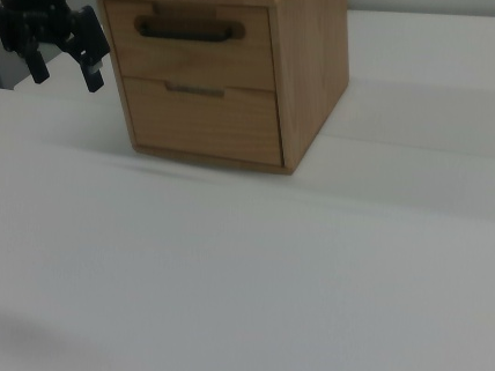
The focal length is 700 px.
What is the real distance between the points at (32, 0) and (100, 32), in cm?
8.0
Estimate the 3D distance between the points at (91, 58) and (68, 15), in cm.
5.3
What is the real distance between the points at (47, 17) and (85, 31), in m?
0.052
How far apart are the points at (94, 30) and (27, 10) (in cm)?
7.5
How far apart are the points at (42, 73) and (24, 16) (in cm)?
9.1
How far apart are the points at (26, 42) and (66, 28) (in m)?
0.067
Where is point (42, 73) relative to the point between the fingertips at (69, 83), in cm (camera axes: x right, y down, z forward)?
-3.9, -1.5, 1.7
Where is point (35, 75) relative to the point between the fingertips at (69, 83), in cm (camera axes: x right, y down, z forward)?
-4.5, -1.1, 0.8
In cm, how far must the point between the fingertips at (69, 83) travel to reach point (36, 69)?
4.8
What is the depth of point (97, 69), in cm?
82.4
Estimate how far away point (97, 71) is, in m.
0.825
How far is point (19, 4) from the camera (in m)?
0.766
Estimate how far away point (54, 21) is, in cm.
79.2
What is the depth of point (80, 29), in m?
0.776
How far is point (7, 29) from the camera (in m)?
0.847
